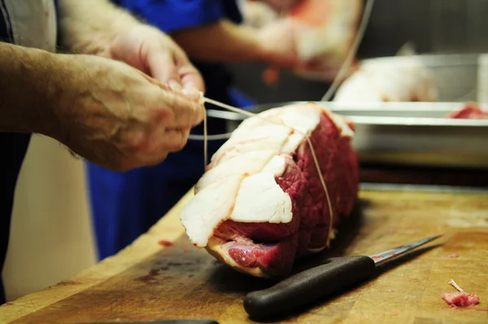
Input: Which has the lower depth value, pixel x=368, y=237 or the knife?
Output: The knife
Input: Which has the lower depth value, pixel x=111, y=41 or pixel x=163, y=107?
Output: Pixel x=163, y=107
Input: Which has the lower depth value, the white fat layer at pixel x=254, y=164 or pixel x=438, y=131?
Output: The white fat layer at pixel x=254, y=164
